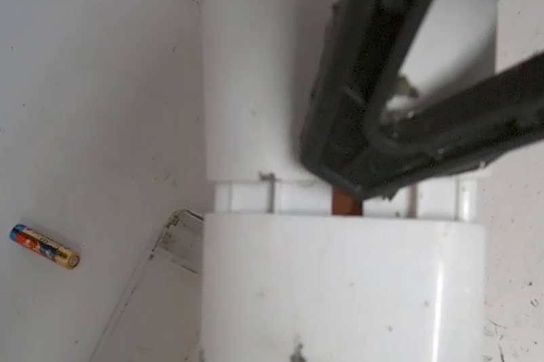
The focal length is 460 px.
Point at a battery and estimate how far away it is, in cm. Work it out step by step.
Pixel: (40, 244)
Edges: (12, 229), (78, 263)
Size in the image = sqrt((78 - 12)^2 + (263 - 229)^2) = 74 px
Real size: about 4.5 cm
Distance from the camera = focal length * real size / size in the image = 460 * 4.5 / 74 = 28.0 cm
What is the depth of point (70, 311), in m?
0.263
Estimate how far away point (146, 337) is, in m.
0.238
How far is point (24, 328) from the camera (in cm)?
26.4
